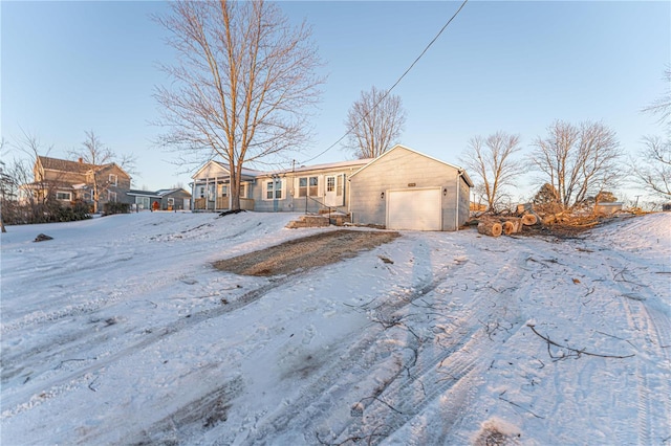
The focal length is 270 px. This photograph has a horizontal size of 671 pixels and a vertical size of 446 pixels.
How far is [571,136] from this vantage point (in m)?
28.8

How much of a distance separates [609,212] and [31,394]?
2479 cm

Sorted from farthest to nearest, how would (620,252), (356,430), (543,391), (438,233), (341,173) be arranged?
1. (341,173)
2. (438,233)
3. (620,252)
4. (543,391)
5. (356,430)

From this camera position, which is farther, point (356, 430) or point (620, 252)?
point (620, 252)

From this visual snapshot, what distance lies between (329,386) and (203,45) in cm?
2026

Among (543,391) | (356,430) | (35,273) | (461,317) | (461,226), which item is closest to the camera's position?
(356,430)

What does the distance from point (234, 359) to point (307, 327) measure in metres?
0.89

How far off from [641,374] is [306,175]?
17876 millimetres

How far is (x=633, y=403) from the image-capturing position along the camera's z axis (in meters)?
2.05

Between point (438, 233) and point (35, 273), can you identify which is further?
point (438, 233)

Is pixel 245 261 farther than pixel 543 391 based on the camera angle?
Yes

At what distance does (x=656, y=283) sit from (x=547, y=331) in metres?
3.41

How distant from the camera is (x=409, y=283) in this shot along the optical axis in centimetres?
483

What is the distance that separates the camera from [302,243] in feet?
27.2

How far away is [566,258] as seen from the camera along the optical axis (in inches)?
257

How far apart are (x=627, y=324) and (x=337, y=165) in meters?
15.6

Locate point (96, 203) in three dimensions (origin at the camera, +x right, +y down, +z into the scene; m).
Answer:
(-25.45, -2.07, 28.58)

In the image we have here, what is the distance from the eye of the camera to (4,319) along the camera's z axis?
3.42 m

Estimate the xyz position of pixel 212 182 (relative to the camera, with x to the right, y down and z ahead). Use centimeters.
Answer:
(-1100, -361, 2392)

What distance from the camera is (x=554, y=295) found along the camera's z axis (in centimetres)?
418

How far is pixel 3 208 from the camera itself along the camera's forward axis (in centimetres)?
1620

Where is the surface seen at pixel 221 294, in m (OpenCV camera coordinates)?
(-1.80, 1.14, 4.25)

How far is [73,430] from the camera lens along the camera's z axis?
1.87 metres
